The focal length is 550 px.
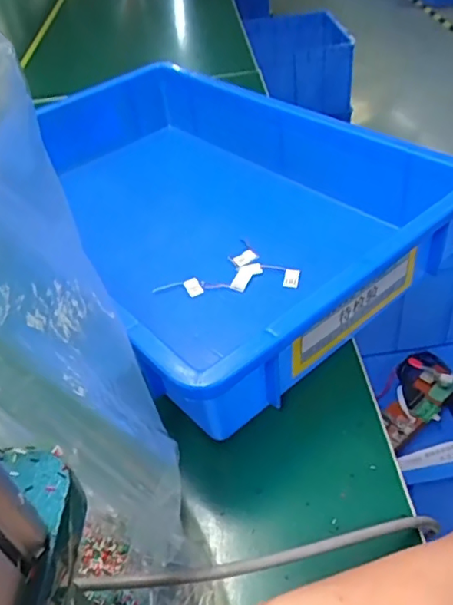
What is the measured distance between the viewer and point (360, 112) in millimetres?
2699

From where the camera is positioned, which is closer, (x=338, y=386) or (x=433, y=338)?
(x=338, y=386)

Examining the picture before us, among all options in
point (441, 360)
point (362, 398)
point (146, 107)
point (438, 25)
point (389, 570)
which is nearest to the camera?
point (389, 570)

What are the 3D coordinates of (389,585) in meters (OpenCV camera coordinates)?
(0.061, 0.107, 0.205)

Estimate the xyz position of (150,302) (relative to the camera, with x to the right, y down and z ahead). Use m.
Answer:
(-0.062, 0.000, 0.449)

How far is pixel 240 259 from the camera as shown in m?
0.469

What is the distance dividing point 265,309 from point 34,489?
0.303m

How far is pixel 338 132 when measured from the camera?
47.7 centimetres

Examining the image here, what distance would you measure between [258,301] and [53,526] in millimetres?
315

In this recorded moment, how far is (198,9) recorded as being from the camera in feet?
5.774

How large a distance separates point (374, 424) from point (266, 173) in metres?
0.311

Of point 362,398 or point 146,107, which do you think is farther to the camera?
point 146,107

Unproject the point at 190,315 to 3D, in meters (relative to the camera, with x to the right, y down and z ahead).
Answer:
(-0.029, 0.010, 0.435)

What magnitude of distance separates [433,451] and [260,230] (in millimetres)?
572

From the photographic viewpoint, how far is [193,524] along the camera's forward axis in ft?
1.036

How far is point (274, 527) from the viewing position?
312mm

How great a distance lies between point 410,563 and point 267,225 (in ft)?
1.126

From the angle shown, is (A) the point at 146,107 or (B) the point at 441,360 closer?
(A) the point at 146,107

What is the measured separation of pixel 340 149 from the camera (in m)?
0.483

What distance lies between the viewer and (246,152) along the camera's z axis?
0.584 meters

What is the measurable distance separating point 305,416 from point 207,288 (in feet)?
0.472

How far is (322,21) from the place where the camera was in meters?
1.473

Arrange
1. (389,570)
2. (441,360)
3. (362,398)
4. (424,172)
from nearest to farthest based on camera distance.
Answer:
(389,570)
(362,398)
(424,172)
(441,360)
